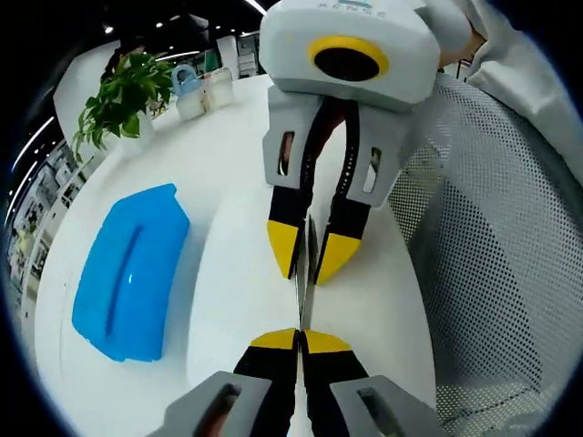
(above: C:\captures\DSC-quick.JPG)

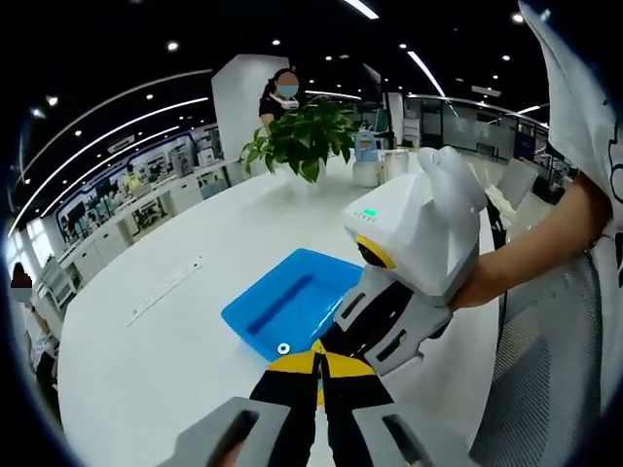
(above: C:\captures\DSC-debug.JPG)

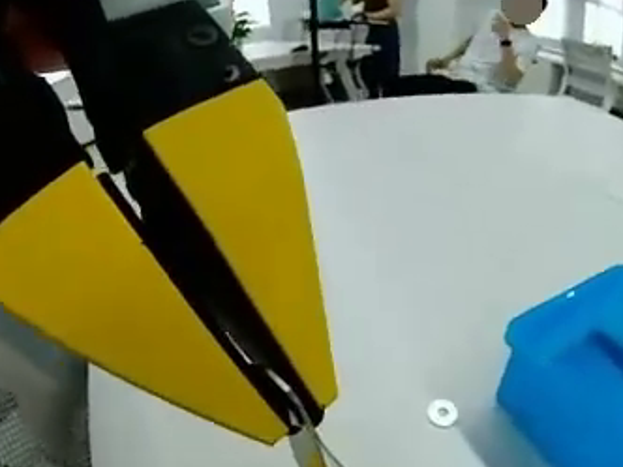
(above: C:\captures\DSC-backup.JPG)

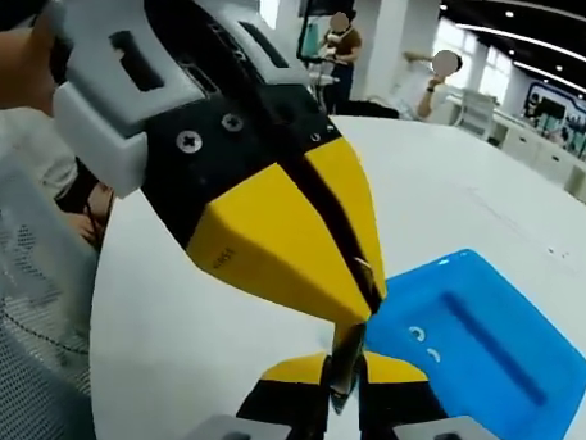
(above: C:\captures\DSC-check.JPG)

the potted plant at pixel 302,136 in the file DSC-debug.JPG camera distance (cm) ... 50.8
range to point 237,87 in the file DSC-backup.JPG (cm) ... 5.1
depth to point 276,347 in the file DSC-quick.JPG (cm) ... 7.9
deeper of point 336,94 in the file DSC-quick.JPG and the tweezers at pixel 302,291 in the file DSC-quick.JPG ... tweezers at pixel 302,291 in the file DSC-quick.JPG
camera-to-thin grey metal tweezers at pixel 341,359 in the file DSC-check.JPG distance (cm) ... 8.0
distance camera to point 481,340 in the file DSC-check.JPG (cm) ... 17.5
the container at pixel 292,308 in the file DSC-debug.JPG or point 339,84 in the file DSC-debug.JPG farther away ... point 339,84 in the file DSC-debug.JPG
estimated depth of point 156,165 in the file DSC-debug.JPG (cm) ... 328.7
